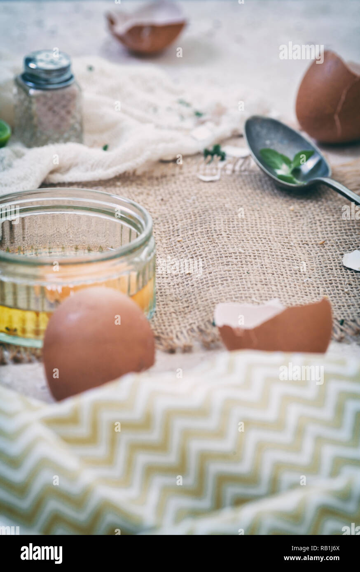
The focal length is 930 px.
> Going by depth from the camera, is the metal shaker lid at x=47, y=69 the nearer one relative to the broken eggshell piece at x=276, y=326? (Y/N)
N.
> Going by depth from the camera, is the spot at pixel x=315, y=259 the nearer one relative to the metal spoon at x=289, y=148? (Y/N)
Y.
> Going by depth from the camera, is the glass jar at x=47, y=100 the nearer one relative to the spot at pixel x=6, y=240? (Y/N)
N.
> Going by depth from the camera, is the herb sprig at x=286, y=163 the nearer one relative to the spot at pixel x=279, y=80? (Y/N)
Y.
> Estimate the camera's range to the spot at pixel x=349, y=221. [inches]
~19.8 inches.
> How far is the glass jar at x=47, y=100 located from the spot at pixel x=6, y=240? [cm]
~12.2 centimetres.
